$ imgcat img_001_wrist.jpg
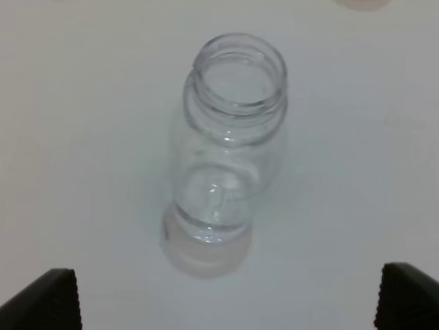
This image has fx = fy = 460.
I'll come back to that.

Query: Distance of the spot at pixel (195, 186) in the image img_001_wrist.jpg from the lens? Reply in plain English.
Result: By my estimate, the spot at pixel (195, 186) in the image img_001_wrist.jpg is 12.5 inches from the camera.
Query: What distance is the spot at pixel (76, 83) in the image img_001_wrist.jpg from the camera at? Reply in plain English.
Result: The spot at pixel (76, 83) in the image img_001_wrist.jpg sits 13.6 inches from the camera.
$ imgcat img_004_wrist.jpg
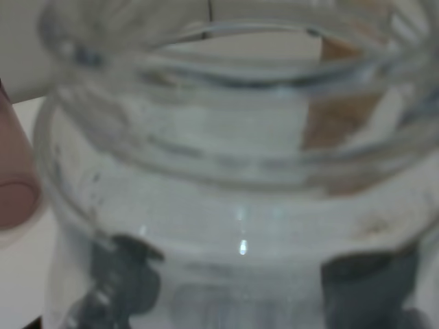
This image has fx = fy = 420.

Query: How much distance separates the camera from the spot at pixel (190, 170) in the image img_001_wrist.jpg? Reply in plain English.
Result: The depth of the spot at pixel (190, 170) in the image img_001_wrist.jpg is 12.7 inches.
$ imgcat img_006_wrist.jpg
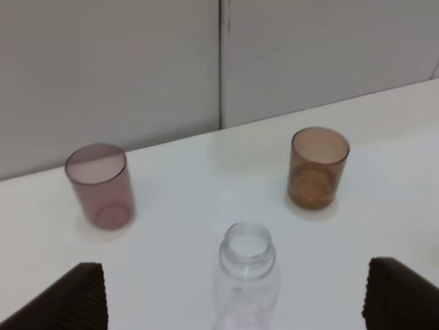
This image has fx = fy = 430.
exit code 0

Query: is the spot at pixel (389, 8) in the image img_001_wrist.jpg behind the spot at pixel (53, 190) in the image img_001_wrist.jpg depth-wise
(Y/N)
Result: Y
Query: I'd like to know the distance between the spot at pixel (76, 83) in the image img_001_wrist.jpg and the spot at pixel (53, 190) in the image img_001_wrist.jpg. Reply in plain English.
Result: From the spot at pixel (76, 83) in the image img_001_wrist.jpg to the spot at pixel (53, 190) in the image img_001_wrist.jpg it is 3.5 inches.
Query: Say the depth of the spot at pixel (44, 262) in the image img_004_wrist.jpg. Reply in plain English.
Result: The depth of the spot at pixel (44, 262) in the image img_004_wrist.jpg is 9.6 inches.
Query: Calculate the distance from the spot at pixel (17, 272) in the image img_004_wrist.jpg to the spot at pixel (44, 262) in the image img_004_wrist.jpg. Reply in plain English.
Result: The direct distance between the spot at pixel (17, 272) in the image img_004_wrist.jpg and the spot at pixel (44, 262) in the image img_004_wrist.jpg works out to 0.6 inches.
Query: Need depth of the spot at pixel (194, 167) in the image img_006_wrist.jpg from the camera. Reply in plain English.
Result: Seen from the camera, the spot at pixel (194, 167) in the image img_006_wrist.jpg lies at a depth of 23.8 inches.
